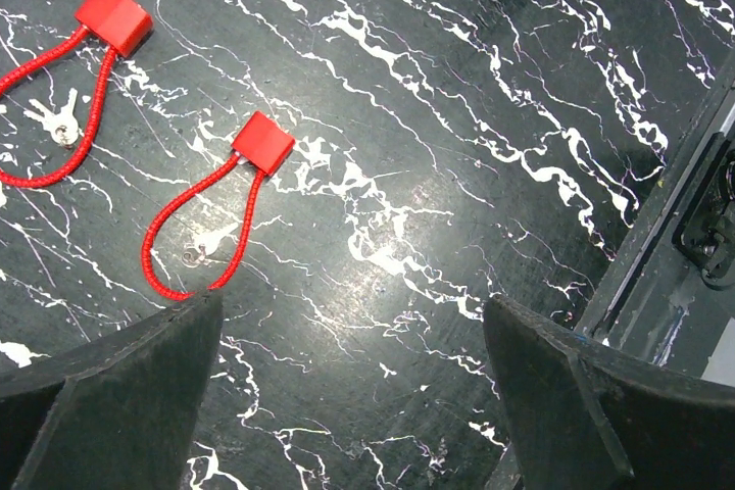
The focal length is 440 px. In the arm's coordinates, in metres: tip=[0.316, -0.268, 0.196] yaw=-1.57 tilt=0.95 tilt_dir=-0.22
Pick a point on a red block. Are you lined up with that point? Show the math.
Red block: pixel (262, 143)
Spot straight below the gripper: (282, 282)
Offset right in the picture ≈ -0.018 m
Offset up in the picture ≈ 0.095 m
Picture right, in the arm's axes = (cos(yaw), sin(yaw)) = (cos(-1.57), sin(-1.57)) = (0.001, -1.000)
Picture up, in the arm's axes = (-sin(yaw), cos(yaw)) = (1.000, 0.001)
Move = offset right × picture right + offset up × picture up = -0.018 × (0.001, -1.000) + 0.095 × (1.000, 0.001) = (0.095, 0.018) m
Goal = tip + move = (0.316, -0.268) + (0.095, 0.018) = (0.411, -0.250) m
Distance to move = √(0.095² + 0.018²) = 0.097 m
Lined up (within 0.02 m)? 0.097 ≥ 0.02, so no
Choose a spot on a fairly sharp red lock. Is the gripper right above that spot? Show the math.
Fairly sharp red lock: pixel (121, 25)
Spot straight below the gripper: (282, 282)
Offset right in the picture ≈ -0.106 m
Offset up in the picture ≈ 0.163 m
Picture right, in the arm's axes = (cos(yaw), sin(yaw)) = (cos(-1.57), sin(-1.57)) = (0.001, -1.000)
Picture up, in the arm's axes = (-sin(yaw), cos(yaw)) = (1.000, 0.001)
Move = offset right × picture right + offset up × picture up = -0.106 × (0.001, -1.000) + 0.163 × (1.000, 0.001) = (0.163, 0.106) m
Goal = tip + move = (0.316, -0.268) + (0.163, 0.106) = (0.479, -0.162) m
Distance to move = √(0.163² + 0.106²) = 0.194 m
Lined up (within 0.02 m)? 0.194 ≥ 0.02, so no
